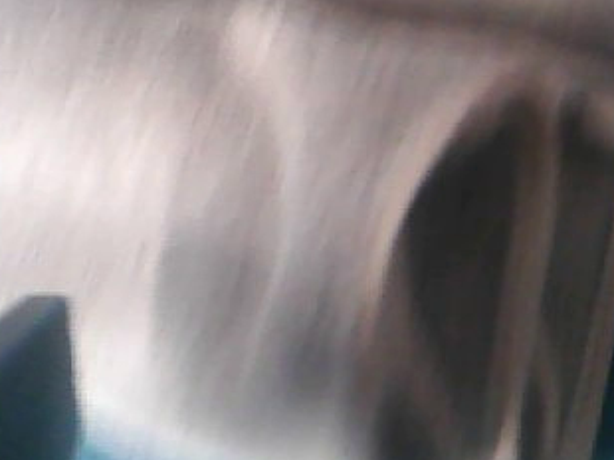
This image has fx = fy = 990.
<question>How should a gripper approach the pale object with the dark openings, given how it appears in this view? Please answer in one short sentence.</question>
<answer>It should approach slowly and obtain a clearer view before making contact.</answer>
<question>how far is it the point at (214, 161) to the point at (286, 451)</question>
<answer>36mm.</answer>
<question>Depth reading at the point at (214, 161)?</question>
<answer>127mm.</answer>
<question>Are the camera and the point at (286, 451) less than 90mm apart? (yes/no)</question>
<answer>No.</answer>
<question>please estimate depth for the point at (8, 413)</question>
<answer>103mm.</answer>
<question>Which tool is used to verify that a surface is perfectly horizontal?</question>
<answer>A spirit level</answer>
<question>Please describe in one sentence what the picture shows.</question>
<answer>The picture shows a blurred close view of a pale, greyish-pink surface with curved edges, dark openings divided by a light upright strip on the right, and a dark angular shape at the lower left.</answer>
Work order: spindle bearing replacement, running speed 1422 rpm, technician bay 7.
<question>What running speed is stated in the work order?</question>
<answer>1422 rpm</answer>
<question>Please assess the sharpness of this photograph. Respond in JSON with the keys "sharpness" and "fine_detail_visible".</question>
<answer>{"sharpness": "blurry", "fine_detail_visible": false}</answer>
